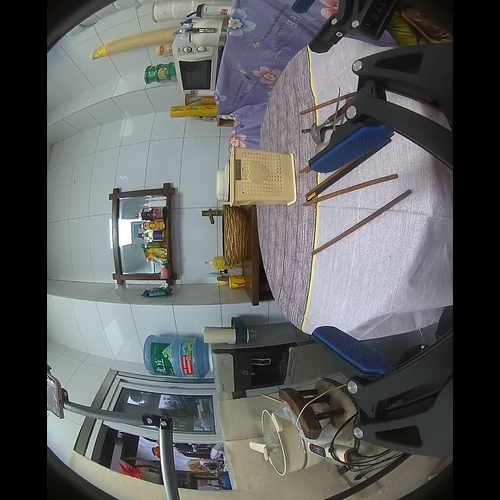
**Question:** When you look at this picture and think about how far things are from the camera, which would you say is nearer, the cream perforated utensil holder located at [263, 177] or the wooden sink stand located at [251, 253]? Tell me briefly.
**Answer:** Should be the cream perforated utensil holder.

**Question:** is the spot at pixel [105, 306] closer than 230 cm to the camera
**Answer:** yes

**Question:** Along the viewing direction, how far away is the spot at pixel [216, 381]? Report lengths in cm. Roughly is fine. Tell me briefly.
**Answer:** Maybe 88 cm.

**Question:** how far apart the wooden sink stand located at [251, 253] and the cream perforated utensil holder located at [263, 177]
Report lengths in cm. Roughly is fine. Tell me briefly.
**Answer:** Close to 69 cm.

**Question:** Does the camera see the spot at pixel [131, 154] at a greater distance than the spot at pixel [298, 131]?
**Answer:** yes

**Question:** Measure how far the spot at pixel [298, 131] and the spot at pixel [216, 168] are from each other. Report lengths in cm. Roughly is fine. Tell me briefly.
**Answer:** About 113 cm.

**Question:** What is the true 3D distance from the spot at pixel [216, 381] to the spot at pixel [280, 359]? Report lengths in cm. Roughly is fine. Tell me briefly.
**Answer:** Straight line: 39 cm.

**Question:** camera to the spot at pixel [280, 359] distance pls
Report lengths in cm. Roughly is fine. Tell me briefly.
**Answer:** Approximately 96 cm.

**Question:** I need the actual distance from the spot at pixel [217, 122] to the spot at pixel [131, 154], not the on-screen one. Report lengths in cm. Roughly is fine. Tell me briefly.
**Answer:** It comes to 77 cm.

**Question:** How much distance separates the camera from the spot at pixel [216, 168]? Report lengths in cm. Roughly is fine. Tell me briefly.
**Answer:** Maybe 139 cm.

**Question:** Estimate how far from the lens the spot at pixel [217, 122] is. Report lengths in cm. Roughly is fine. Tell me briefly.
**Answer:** It's 129 cm away.

